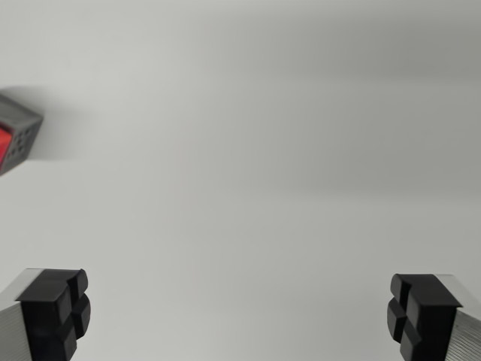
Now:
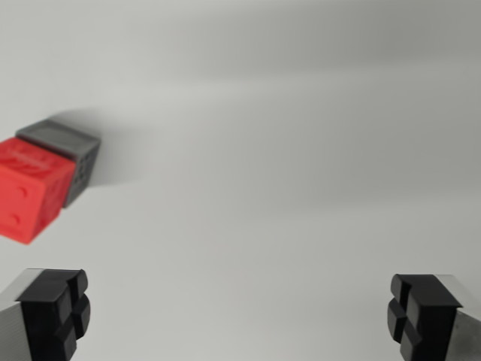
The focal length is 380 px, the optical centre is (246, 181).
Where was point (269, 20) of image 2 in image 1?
[210, 29]
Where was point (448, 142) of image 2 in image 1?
[360, 160]
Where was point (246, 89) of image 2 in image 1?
[184, 88]
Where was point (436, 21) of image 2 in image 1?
[358, 52]
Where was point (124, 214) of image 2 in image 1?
[60, 189]
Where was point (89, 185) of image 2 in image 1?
[28, 157]
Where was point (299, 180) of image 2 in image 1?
[226, 177]
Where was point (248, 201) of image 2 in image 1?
[178, 191]
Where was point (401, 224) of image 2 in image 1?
[314, 228]
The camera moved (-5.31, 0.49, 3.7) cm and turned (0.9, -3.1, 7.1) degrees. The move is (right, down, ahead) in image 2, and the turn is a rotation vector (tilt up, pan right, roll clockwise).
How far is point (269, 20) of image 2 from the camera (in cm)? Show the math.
In image 1: (210, 29)
Lens distortion: small
Without the rotation = (210, 29) rotated by (-0.9, 3.1, -7.1) degrees = (213, 41)
Shift in x = 213 − 269 = -56 px
Pixels from centre = 213 − 246 = -33 px
Depth = (focal length × move right − pixels from centre × move ahead) ÷ shift = (380 × (-5.31) − (-33) × 3.7) ÷ (-56) = (-2017.8 − (-122.1)) ÷ (-56) = -1895.7 ÷ (-56) = 33.9 cm
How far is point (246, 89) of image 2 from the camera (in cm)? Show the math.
In image 1: (184, 88)
Lens distortion: small
Without the rotation = (184, 88) rotated by (-0.9, 3.1, -7.1) degrees = (195, 102)
Shift in x = 195 − 246 = -51 px
Pixels from centre = 195 − 246 = -51 px
Depth = (focal length × move right − pixels from centre × move ahead) ÷ shift = (380 × (-5.31) − (-51) × 3.7) ÷ (-51) = (-2017.8 − (-188.7)) ÷ (-51) = -1829.1 ÷ (-51) = 35.9 cm
